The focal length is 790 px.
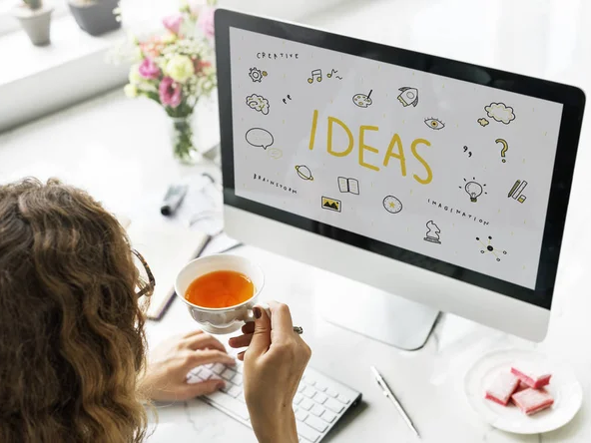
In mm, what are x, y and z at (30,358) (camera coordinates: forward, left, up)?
(799, 267, -139)

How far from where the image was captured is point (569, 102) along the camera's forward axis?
0.94 metres

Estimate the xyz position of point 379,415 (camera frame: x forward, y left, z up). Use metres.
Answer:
(1.17, -0.12, -0.29)

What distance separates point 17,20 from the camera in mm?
2040

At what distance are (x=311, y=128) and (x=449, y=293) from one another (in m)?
0.32

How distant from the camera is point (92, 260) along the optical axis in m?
0.83

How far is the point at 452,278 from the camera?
3.79 ft

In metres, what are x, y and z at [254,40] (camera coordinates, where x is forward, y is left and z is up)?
(1.14, 0.06, 0.26)

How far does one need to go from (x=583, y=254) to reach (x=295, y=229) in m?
0.57

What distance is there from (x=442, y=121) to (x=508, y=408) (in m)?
0.44

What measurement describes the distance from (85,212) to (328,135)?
41 centimetres

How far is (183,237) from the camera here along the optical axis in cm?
150

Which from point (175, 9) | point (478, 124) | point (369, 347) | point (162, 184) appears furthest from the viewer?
point (175, 9)

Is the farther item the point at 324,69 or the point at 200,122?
the point at 200,122

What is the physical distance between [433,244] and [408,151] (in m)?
0.15

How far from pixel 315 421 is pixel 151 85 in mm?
807

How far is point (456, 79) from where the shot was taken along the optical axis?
3.29 ft

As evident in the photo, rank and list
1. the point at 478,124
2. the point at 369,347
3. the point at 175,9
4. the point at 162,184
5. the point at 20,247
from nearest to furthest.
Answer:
the point at 20,247 < the point at 478,124 < the point at 369,347 < the point at 162,184 < the point at 175,9

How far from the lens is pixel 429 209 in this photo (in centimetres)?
111

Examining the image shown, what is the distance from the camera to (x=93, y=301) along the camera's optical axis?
2.71 ft

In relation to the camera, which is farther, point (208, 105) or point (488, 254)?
point (208, 105)

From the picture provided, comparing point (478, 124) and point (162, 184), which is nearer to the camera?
point (478, 124)

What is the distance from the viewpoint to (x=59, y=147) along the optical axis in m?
1.79
